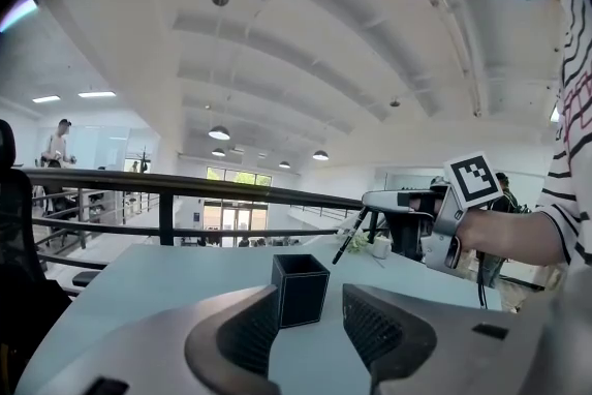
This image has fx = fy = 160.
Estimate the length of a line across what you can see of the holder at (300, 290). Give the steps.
Real size ≈ 14.8 cm
Opposite edges: (301, 254), (301, 325)
Apparent size = 325 - 254 = 71 px
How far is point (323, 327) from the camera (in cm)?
27.9
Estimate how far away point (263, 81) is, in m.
3.336
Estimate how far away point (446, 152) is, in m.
3.616
